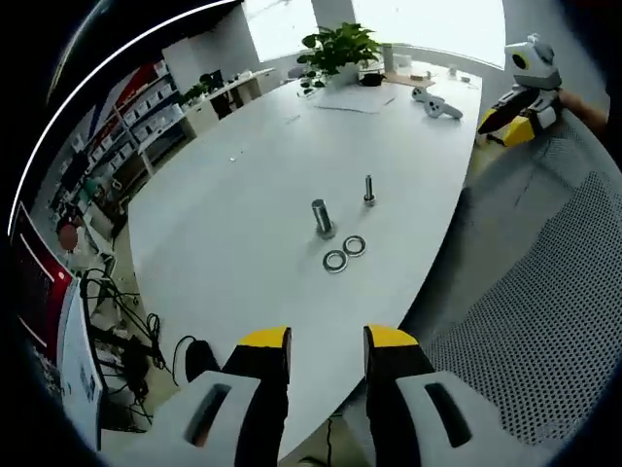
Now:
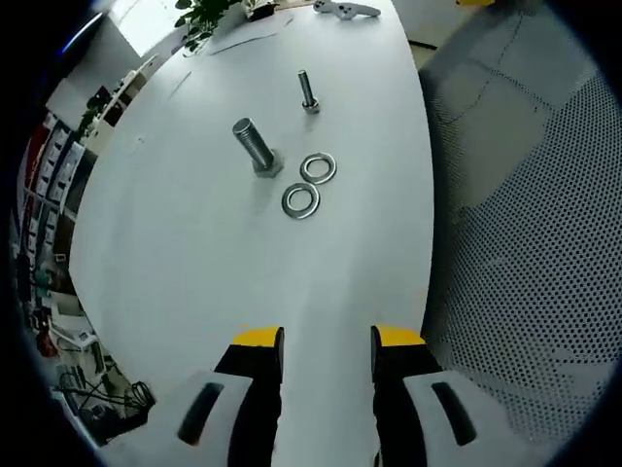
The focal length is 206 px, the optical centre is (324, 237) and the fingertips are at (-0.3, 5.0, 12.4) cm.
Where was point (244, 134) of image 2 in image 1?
[317, 210]
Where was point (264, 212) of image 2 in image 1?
[310, 259]
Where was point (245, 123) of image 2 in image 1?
[320, 203]
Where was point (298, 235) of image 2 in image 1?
[324, 284]
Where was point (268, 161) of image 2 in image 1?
[326, 229]
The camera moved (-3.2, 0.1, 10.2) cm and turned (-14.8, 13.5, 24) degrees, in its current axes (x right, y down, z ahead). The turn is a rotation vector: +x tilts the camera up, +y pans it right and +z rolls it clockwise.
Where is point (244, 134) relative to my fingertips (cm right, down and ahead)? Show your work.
Same point in image 1: (317, 210)
Lens distortion: too large to triangulate
Depth by eye ≈ 14.4 cm
Right of the camera ≈ -6.5 cm
Down from the camera ≈ -8.3 cm
Offset = (right, down, depth) - fingertips = (-6.5, -8.3, 14.4) - (-0.3, 5.0, 12.4) = (-6.2, -13.3, 2.0) cm
If I closed now, would that point be between the fingertips? no
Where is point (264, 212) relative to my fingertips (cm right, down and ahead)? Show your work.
Same point in image 1: (310, 259)
Lens distortion: small
With the camera's turn undone = (310, 259) rotated by (14.8, -13.5, -24) degrees = (260, 221)
Shift in y = 221 - 212 = 9 px, too small to triangulate
Depth by eye ≈ 19.3 cm
Right of the camera ≈ -5.8 cm
Down from the camera ≈ -2.3 cm
Offset = (right, down, depth) - fingertips = (-5.8, -2.3, 19.3) - (-0.3, 5.0, 12.4) = (-5.5, -7.3, 6.9) cm
If I closed now, would that point be between the fingertips? no
